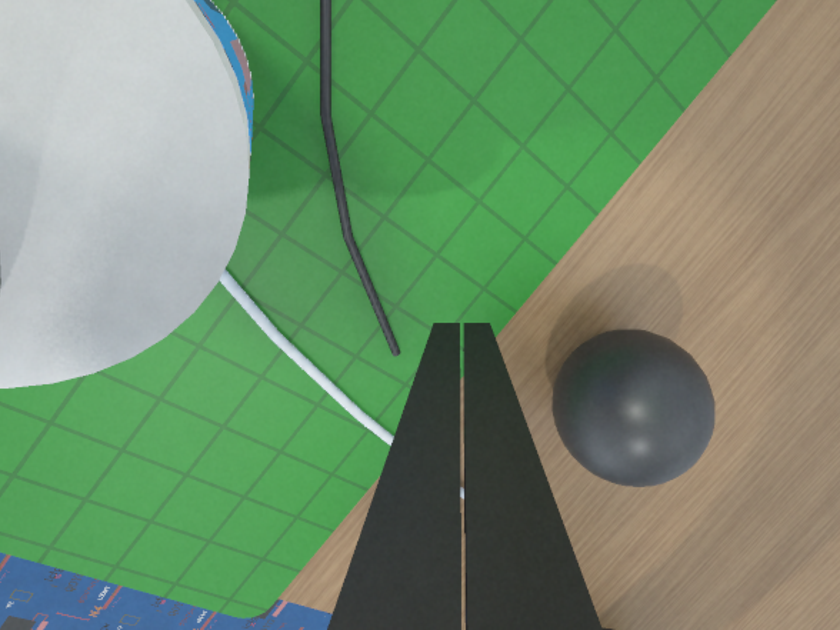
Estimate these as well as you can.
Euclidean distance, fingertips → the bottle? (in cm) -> About 11.5 centimetres.
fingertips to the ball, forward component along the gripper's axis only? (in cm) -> Something like 1.9 centimetres.
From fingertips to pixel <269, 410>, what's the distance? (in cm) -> I estimate 10.0 centimetres.
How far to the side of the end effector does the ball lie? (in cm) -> 6.1 centimetres to the right, roughly.
